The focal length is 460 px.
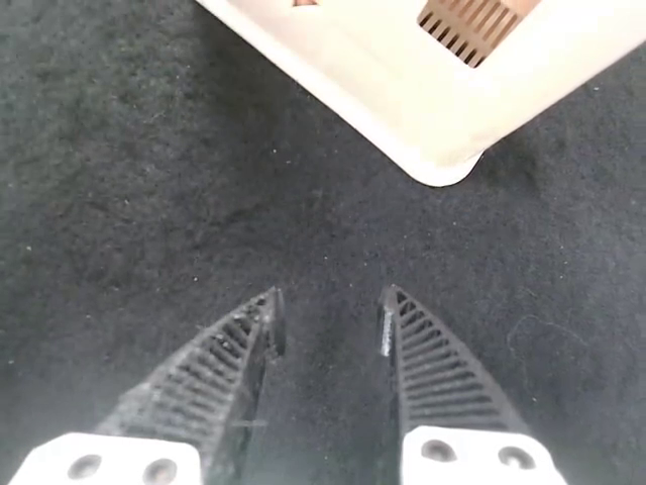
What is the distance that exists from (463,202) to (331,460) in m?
0.105

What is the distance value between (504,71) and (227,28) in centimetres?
10.3

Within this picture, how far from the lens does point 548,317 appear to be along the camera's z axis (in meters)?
0.175

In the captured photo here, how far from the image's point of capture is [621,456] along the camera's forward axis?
0.168 m

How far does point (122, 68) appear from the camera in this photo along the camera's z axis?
16.4 cm

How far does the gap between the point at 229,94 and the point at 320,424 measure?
120mm

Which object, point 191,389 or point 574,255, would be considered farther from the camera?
point 574,255

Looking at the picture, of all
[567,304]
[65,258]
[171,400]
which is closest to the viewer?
[171,400]

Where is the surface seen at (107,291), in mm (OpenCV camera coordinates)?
(-66, 17, 145)

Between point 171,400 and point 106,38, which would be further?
point 106,38

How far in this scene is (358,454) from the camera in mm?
149

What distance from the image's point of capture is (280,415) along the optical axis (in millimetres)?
146

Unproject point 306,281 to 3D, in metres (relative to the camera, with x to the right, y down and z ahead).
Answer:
(-0.004, 0.016, 0.159)

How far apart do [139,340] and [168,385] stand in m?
0.053

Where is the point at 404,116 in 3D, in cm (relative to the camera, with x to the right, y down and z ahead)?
(3.3, -4.6, 17.6)

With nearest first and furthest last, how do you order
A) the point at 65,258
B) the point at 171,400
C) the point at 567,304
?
the point at 171,400 → the point at 65,258 → the point at 567,304

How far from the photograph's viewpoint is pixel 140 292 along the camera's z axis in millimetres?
147

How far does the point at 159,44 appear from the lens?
6.68 inches

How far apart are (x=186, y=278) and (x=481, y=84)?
0.113 m

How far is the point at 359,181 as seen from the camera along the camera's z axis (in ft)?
0.567

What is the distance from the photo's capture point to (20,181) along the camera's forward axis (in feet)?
0.485

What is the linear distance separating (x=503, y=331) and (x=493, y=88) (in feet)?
0.284

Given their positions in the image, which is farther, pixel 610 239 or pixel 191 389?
pixel 610 239
